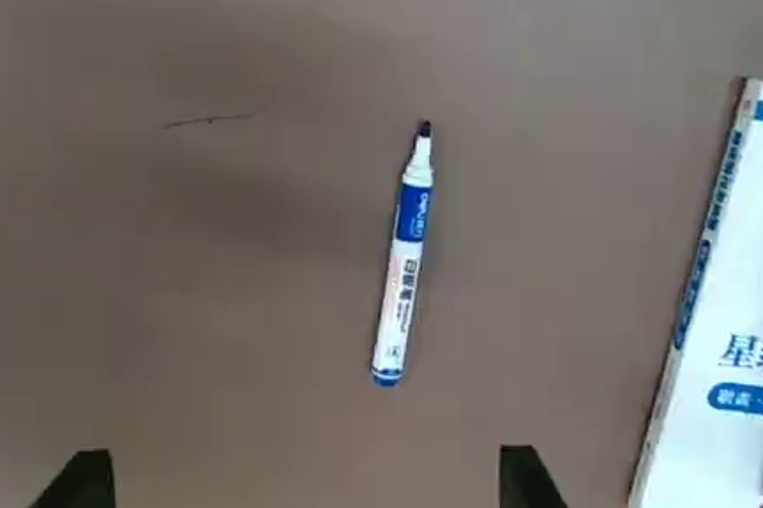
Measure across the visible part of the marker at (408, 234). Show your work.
True size ≈ 13.6 cm
Opposite edges: (385, 386), (426, 123)
Size in the image = √((426 - 385)² + (386 - 123)²) = 266 px
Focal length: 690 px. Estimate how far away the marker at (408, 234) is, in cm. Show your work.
Depth = focal length · true size / size in the image = 690 · 13.6 / 266 = 35.3 cm
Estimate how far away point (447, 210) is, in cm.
33.8
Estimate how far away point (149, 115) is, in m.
0.334
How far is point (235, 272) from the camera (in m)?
0.353
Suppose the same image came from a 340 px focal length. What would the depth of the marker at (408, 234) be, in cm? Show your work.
Depth = focal length · true size / size in the image = 340 · 13.6 / 266 = 17.4 cm
